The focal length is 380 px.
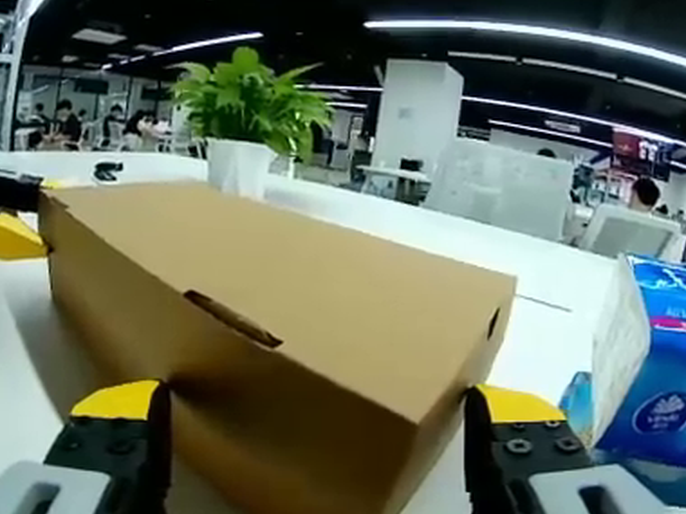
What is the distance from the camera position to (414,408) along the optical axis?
78mm

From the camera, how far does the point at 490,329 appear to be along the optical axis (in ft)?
0.420

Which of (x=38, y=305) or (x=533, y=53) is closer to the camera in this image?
(x=38, y=305)

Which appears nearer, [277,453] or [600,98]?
[277,453]

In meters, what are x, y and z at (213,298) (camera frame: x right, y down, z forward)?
(-0.040, 0.013, 0.113)

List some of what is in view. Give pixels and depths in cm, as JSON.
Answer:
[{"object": "potted green plant", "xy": [248, 130], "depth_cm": 75.0}, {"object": "shoe box", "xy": [293, 347], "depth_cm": 9.5}]

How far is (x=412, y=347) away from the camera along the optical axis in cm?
10.3

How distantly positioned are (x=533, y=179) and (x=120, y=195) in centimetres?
113.8

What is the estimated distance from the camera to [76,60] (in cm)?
414.4

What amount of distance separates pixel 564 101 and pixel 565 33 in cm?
217.2

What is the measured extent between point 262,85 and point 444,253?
0.498 meters

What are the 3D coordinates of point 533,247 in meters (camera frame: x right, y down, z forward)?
(0.466, -0.012, 0.846)

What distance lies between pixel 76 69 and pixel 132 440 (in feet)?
21.023

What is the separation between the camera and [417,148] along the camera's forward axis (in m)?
4.814

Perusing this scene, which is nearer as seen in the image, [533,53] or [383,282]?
[383,282]

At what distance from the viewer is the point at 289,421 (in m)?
0.095

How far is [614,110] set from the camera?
436.9 cm

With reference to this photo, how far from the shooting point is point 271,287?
0.127m
